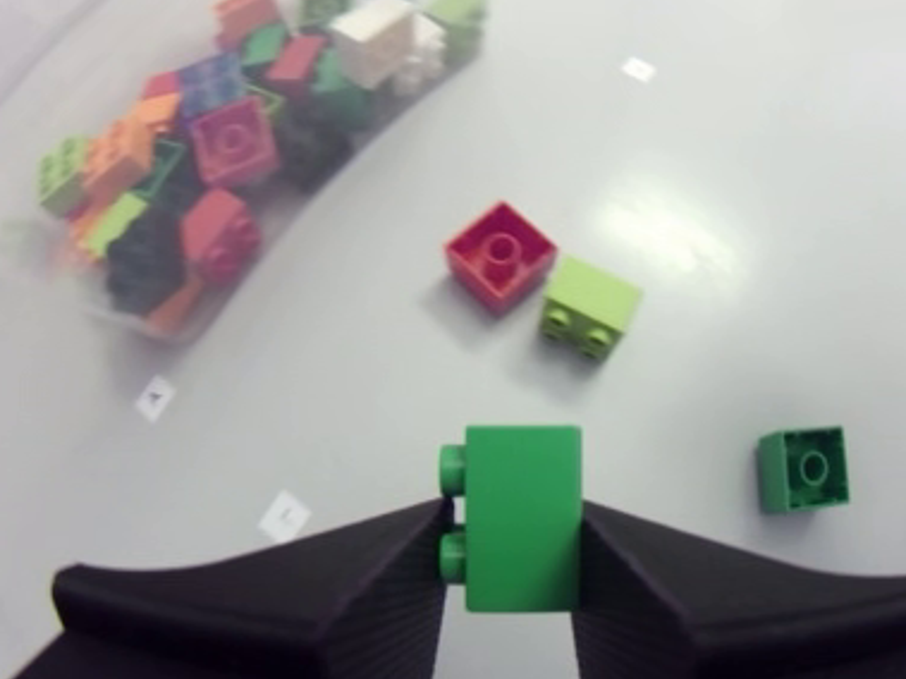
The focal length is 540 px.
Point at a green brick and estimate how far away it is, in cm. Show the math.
Location: (522, 515)
Endpoints: (510, 426), (510, 613)
Apparent size = 613 - 426 = 187 px
True size ~ 3.5 cm
Depth = focal length * true size / apparent size = 540 * 3.5 / 187 = 10.1 cm
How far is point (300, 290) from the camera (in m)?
0.221
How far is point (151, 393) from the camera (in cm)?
20.6
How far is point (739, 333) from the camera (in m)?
0.219
